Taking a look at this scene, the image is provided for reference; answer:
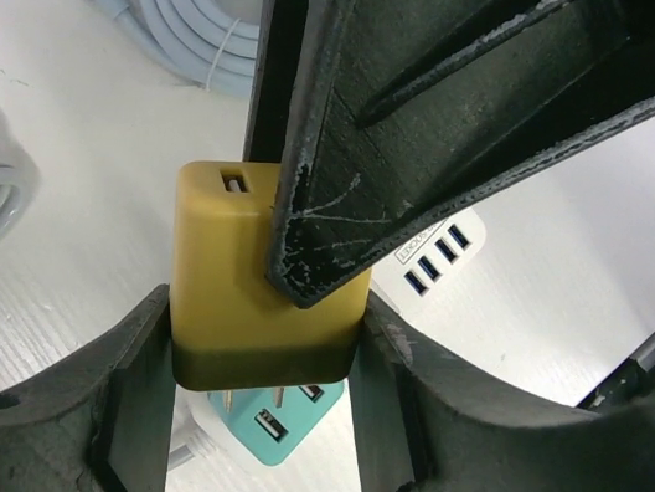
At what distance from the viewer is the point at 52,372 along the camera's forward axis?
8.4 centimetres

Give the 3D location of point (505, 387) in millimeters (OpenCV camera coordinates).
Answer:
(26, 21, 84)

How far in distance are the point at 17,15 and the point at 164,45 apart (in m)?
0.07

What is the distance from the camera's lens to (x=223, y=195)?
0.10 metres

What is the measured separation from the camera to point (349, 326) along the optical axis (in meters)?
0.12

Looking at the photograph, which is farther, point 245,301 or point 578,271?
point 578,271

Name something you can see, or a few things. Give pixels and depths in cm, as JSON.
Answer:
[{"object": "yellow two-port USB plug", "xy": [233, 264], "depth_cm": 10.5}, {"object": "teal plug", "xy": [277, 431], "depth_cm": 18.1}]

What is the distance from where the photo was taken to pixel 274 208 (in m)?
0.10

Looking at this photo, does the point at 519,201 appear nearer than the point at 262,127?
No

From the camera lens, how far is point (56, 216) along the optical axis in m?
0.23

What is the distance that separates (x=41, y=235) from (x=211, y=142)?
87 millimetres

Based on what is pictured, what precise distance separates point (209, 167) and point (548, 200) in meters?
0.25

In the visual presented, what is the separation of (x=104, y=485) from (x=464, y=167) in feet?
0.25

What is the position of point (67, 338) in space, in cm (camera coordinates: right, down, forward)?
(-11.5, 4.1, 22.7)

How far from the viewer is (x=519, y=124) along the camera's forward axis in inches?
3.69

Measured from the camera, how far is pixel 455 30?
8.3 centimetres

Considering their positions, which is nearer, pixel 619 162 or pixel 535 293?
pixel 535 293

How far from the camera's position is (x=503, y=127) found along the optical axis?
0.09 metres
